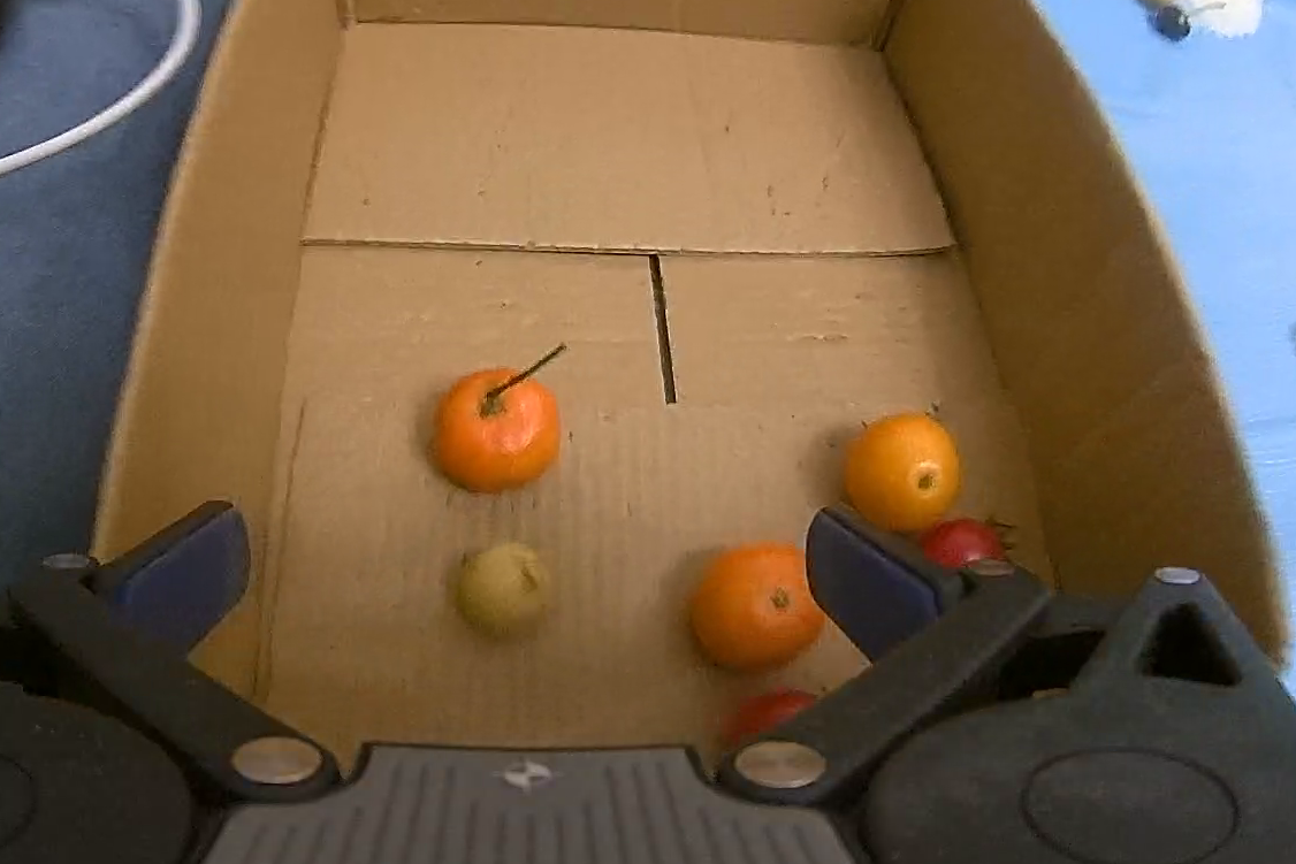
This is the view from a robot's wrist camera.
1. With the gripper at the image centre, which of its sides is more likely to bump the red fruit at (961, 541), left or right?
right
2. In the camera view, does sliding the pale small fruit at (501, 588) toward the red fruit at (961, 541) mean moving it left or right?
right
